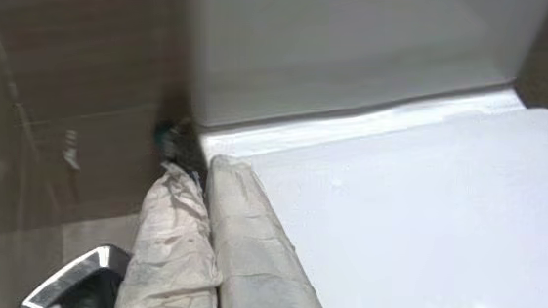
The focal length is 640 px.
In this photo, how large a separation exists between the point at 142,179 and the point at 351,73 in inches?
21.18

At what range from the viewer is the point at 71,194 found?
45.65 inches

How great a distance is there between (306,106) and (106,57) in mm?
362

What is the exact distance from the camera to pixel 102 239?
1195mm

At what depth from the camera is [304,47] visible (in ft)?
2.42

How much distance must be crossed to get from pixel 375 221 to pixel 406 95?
0.721 ft

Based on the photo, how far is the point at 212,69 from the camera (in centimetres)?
72.2

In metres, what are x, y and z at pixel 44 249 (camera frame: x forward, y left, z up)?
(1.017, 0.390, -0.161)

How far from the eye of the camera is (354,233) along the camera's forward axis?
0.66m

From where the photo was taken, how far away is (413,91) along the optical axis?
0.83 m

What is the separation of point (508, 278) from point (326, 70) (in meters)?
0.30

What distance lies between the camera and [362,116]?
0.81 m

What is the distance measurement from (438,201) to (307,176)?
133mm

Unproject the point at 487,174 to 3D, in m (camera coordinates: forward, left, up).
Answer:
(0.723, -0.217, -0.024)

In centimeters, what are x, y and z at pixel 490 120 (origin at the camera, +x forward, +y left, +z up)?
(78.5, -23.6, 3.4)

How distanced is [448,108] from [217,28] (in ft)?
1.02

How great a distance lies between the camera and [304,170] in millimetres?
711

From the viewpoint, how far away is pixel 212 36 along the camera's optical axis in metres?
0.69
